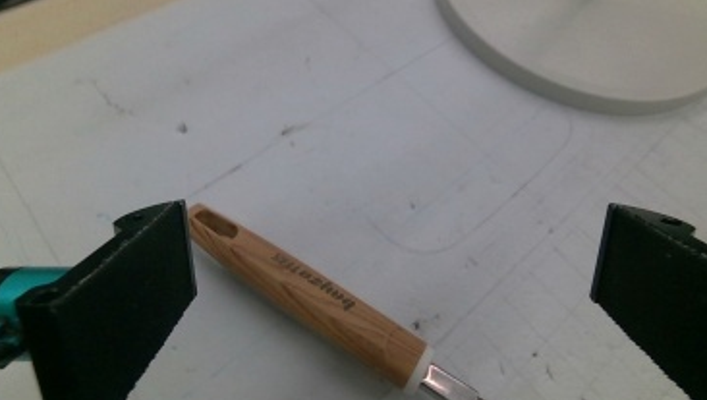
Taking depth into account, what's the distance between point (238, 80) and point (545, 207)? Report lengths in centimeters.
18.0 cm
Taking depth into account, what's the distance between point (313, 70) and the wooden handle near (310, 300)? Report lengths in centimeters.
14.3 cm
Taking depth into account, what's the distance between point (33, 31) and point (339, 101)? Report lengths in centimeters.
18.4 cm
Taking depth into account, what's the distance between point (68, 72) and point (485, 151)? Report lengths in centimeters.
23.4 cm
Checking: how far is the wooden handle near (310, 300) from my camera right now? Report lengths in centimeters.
16.2 cm
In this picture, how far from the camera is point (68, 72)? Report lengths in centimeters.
22.7 cm
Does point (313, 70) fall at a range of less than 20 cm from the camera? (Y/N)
N
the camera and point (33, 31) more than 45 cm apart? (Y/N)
N
